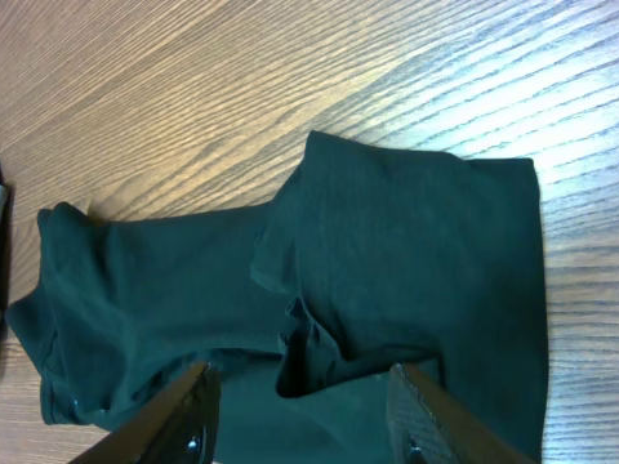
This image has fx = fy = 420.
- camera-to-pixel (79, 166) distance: 16 inches
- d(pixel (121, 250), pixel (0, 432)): 14 inches
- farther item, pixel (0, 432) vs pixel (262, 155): Pixel (0, 432)
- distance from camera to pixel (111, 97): 15 inches
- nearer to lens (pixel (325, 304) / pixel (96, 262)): Pixel (325, 304)
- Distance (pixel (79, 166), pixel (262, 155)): 9 inches
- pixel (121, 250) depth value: 13 inches
